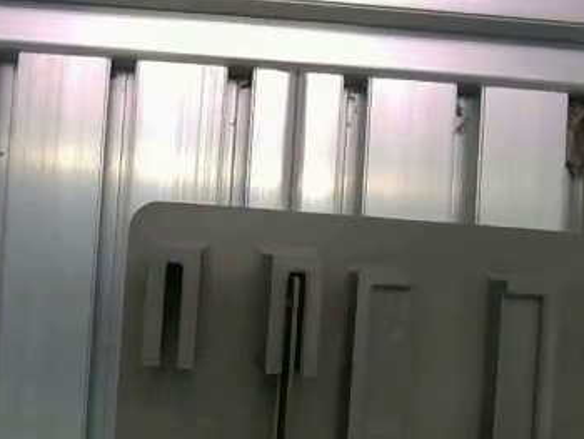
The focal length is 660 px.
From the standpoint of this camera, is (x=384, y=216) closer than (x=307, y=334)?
No

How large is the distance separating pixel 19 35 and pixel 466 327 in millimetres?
179

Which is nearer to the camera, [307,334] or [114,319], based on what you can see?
[307,334]

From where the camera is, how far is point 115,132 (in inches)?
8.80

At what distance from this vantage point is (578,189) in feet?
0.80

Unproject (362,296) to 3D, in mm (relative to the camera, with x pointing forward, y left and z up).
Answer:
(211, -22, -24)

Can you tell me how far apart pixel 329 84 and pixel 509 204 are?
75 millimetres

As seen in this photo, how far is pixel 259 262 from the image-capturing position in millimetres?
216

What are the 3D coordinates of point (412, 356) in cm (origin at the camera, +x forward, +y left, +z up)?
(22.1, -3.9, -4.5)

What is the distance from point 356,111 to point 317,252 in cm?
5.3

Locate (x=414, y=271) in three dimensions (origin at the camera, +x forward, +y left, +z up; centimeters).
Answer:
(22.3, -4.0, -1.7)

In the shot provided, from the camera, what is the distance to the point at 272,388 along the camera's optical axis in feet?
0.70

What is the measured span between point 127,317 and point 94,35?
96 millimetres

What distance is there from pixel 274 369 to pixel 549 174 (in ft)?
0.39

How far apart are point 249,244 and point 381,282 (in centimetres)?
4.4

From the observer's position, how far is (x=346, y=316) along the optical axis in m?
0.22

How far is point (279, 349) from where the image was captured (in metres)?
0.21

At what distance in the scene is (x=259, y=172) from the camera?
227mm

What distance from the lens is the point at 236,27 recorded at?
0.750ft

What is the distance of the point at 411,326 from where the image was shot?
221 millimetres

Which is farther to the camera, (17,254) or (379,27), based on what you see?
(379,27)
